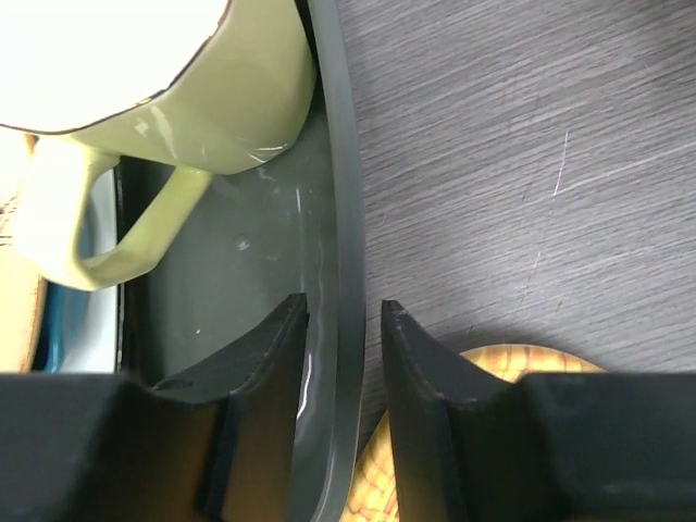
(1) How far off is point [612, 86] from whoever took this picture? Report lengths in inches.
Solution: 7.1 in from the camera.
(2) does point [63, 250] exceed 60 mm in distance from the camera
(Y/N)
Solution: Y.
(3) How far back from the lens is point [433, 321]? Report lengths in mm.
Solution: Approximately 192 mm.
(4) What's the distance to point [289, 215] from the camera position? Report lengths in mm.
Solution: I'd say 194 mm.
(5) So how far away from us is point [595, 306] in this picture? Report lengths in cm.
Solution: It's roughly 18.4 cm from the lens.
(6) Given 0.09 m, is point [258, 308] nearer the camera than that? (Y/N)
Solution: N.
